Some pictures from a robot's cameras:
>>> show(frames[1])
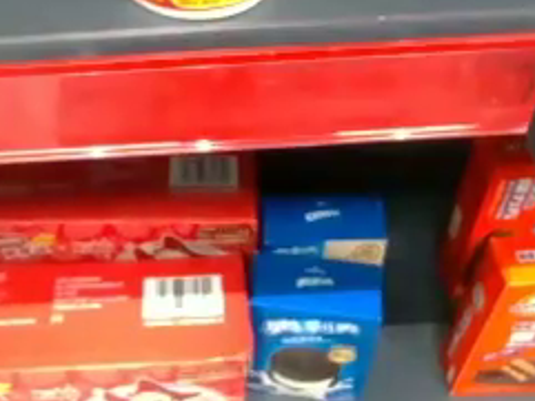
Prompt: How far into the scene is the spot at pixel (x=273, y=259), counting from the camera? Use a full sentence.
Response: In camera coordinates, the spot at pixel (x=273, y=259) has a depth of 55.7 cm.

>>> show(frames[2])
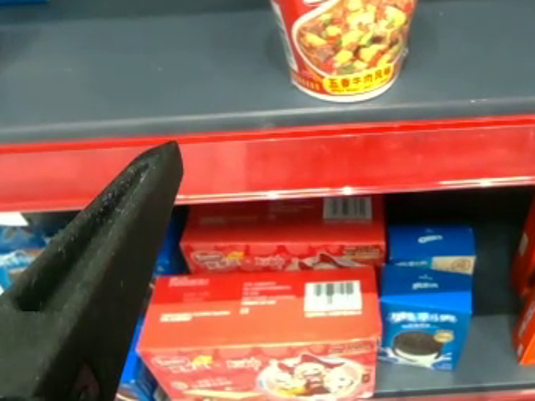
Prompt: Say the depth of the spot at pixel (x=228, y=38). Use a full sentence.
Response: The spot at pixel (x=228, y=38) is at a depth of 35.2 cm.

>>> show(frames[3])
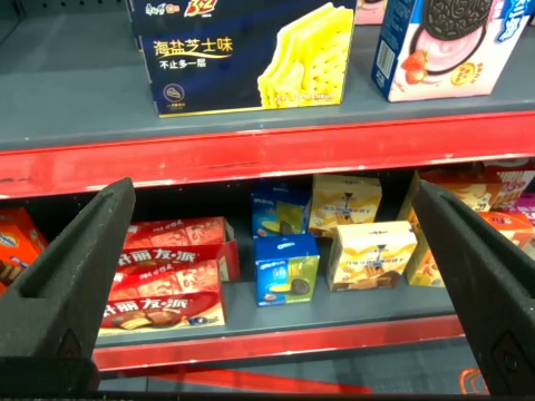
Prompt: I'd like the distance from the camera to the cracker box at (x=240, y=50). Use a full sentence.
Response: The cracker box at (x=240, y=50) is at a depth of 25.0 cm.

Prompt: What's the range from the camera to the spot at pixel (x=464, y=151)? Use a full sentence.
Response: The distance from the camera to the spot at pixel (x=464, y=151) comes out to 30.4 cm.

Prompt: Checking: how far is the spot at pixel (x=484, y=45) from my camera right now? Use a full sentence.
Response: The depth of the spot at pixel (x=484, y=45) is 27.8 cm.

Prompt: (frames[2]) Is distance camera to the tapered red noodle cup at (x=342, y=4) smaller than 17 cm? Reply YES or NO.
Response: NO

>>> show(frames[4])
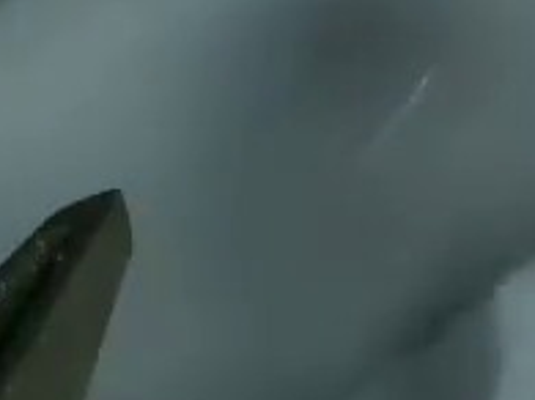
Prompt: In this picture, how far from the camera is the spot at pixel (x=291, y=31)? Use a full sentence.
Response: The camera is separated from the spot at pixel (x=291, y=31) by 24.6 cm.

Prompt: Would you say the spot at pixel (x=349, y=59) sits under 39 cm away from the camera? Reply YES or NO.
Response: YES

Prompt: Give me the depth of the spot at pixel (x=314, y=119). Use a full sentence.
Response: From the lens, the spot at pixel (x=314, y=119) is about 23.4 cm away.

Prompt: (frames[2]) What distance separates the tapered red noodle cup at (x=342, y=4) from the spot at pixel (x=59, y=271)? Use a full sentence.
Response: A straight line from the tapered red noodle cup at (x=342, y=4) to the spot at pixel (x=59, y=271) would be 19.9 cm long.

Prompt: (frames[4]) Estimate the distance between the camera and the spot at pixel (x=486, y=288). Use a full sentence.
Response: The z-distance from the camera to the spot at pixel (x=486, y=288) is 20.4 cm.

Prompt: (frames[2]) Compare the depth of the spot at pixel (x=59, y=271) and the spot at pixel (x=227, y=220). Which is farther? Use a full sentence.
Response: For the spot at pixel (x=59, y=271) versus the spot at pixel (x=227, y=220), the deeper object is the spot at pixel (x=227, y=220).

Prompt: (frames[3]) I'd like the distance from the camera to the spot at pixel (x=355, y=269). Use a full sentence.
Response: The range from the camera to the spot at pixel (x=355, y=269) is 55.8 cm.

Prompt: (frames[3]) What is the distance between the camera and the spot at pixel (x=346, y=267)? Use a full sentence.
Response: The spot at pixel (x=346, y=267) is at a depth of 55.2 cm.

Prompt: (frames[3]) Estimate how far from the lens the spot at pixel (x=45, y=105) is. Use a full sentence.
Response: Measured from the camera, the spot at pixel (x=45, y=105) is 29.4 cm away.

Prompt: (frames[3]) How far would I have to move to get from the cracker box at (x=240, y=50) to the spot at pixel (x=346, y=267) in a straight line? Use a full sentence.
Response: From the cracker box at (x=240, y=50) to the spot at pixel (x=346, y=267) it is 38.9 cm.

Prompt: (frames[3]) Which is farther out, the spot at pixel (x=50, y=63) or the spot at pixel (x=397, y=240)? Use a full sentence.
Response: Between the spot at pixel (x=397, y=240) and the spot at pixel (x=50, y=63), the one that lies farther from the camera is the spot at pixel (x=397, y=240).

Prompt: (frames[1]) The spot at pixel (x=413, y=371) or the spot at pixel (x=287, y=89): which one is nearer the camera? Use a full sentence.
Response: Of the spot at pixel (x=287, y=89) and the spot at pixel (x=413, y=371), the one nearer the lens is the spot at pixel (x=287, y=89).

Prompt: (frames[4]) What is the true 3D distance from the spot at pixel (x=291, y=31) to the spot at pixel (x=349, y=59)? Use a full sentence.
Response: The Euclidean distance from the spot at pixel (x=291, y=31) to the spot at pixel (x=349, y=59) measures 1.8 cm.

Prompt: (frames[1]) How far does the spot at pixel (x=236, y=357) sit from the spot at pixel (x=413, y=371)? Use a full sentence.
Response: The estimated distance from the spot at pixel (x=236, y=357) to the spot at pixel (x=413, y=371) is 20.8 cm.

